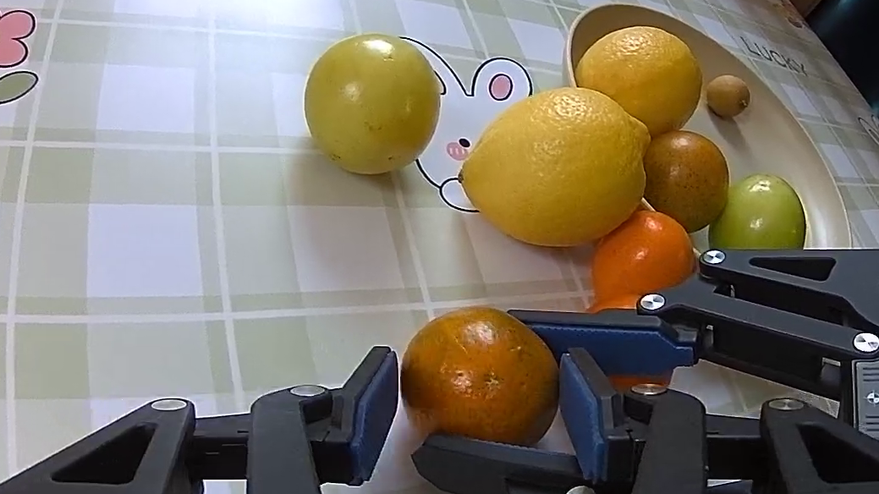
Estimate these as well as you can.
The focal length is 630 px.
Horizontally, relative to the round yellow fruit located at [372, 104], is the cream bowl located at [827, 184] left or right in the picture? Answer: right
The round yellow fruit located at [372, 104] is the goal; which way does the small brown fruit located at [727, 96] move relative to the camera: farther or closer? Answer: closer
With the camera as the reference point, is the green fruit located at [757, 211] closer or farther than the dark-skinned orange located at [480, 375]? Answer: farther
